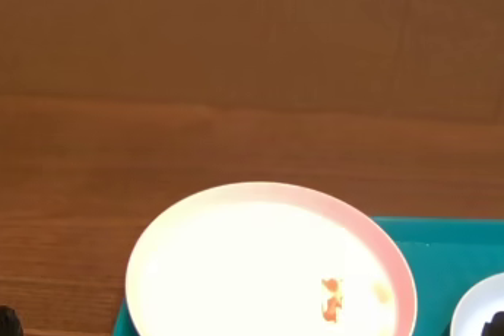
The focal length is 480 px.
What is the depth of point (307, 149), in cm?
52.5
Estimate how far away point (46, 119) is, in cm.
55.6
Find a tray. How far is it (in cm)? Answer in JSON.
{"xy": [457, 252], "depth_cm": 38.4}
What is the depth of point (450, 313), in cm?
32.7
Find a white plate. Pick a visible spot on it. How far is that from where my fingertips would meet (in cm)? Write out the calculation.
Where the fingertips would meet: pixel (248, 333), depth ≈ 9.5 cm
White plate: pixel (240, 252), depth ≈ 35.2 cm
Forward = object depth − fingertip depth = 35.2 − 9.5 = 25.7 cm
Right of the fingertips ≈ -0.9 cm
Down from the fingertips ≈ 3.0 cm
Distance = √(forward² + right² + down²) = √(25.7² + (-0.9)² + 3.0²) = 25.9 cm
